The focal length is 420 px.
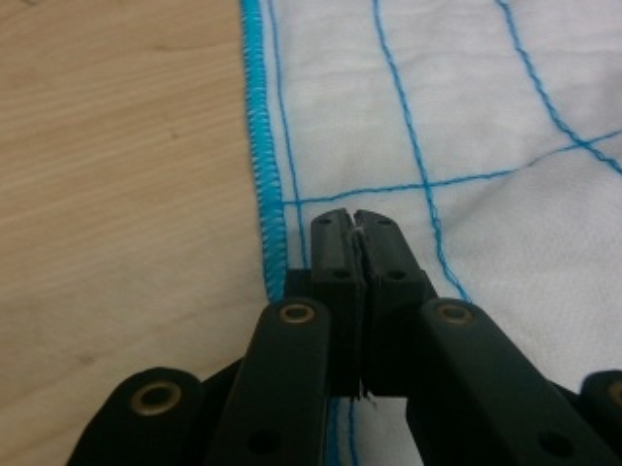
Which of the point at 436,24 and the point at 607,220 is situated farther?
the point at 436,24

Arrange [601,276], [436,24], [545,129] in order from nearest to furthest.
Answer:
[601,276] < [545,129] < [436,24]

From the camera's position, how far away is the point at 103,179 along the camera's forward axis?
0.415 ft

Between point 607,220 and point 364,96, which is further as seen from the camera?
point 364,96

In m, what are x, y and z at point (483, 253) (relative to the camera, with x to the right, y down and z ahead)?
(0.047, 0.006, 0.115)

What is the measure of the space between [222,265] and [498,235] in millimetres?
77

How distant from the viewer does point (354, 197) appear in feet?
0.402

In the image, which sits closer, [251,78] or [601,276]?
[601,276]

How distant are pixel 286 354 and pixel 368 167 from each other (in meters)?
0.078

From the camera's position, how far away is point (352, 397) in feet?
0.265

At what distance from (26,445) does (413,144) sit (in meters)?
0.128

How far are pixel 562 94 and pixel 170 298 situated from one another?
138mm

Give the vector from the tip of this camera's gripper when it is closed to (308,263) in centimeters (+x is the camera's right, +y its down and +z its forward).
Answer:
(-1.0, 0.0, -0.8)

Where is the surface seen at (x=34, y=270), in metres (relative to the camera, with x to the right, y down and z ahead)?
(-0.076, 0.010, 0.115)

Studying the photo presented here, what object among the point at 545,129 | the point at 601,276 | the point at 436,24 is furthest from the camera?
the point at 436,24

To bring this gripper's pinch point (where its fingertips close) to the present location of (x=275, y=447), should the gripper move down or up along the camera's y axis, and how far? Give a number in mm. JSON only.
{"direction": "down", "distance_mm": 17}

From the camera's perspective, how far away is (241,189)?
4.89 inches

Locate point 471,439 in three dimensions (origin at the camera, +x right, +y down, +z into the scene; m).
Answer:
(0.021, 0.027, 0.054)

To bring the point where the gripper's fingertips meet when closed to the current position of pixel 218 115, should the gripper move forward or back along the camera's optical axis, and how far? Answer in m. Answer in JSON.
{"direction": "forward", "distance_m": 0.022}

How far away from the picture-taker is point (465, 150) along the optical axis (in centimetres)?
12.9

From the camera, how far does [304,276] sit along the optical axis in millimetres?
84

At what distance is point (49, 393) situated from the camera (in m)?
0.101

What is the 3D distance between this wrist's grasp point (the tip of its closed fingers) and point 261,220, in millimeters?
27

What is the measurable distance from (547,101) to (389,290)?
102 millimetres

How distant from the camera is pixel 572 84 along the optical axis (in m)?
0.139

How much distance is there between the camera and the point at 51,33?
15.3 cm

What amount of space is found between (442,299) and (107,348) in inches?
3.24
